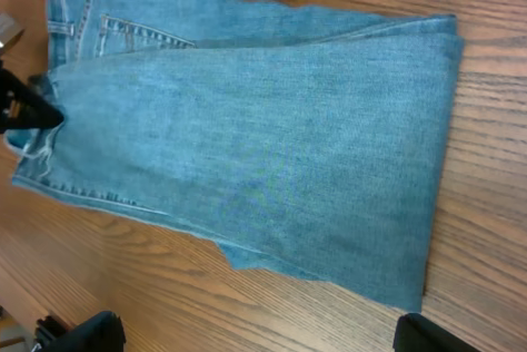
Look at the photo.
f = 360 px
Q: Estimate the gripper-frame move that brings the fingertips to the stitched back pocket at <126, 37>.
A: 5.9 inches left, then 2.7 inches up, then 14.4 inches forward
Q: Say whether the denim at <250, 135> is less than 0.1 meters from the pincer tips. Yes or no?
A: no
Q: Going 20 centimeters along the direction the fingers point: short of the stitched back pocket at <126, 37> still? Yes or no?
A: yes
